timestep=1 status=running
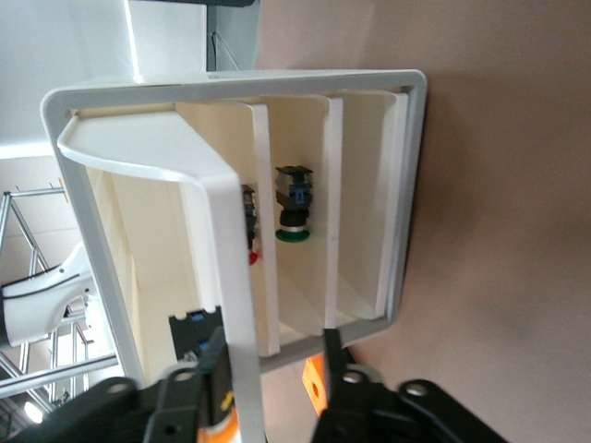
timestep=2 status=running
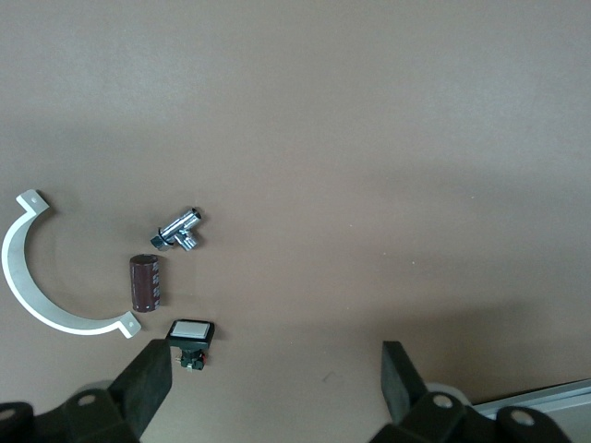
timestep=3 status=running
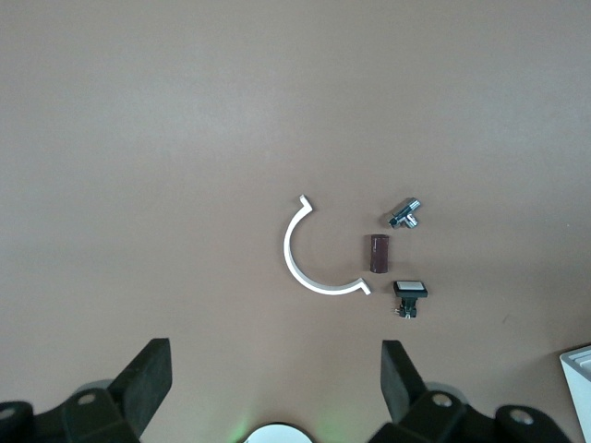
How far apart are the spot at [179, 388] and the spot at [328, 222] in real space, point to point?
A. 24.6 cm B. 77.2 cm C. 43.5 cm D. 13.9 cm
C

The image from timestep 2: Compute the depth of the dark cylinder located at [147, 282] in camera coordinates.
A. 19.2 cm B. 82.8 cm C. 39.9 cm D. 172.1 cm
C

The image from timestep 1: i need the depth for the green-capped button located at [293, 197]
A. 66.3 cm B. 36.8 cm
B

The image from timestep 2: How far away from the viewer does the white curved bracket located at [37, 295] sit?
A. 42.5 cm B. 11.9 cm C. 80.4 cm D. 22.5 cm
A

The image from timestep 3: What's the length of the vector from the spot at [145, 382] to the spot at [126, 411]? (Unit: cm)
1.3 cm

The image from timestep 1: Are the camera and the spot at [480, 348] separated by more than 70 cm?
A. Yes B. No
B

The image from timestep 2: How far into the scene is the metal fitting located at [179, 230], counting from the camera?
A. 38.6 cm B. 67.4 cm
A

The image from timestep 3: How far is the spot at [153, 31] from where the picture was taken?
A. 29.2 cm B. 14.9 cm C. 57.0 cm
C

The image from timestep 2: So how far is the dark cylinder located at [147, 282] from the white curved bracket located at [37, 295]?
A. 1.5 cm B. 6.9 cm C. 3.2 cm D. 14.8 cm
D

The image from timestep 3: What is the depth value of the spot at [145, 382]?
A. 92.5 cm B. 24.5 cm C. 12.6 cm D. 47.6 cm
C

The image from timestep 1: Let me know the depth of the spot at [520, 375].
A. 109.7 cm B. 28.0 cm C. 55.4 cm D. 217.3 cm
B

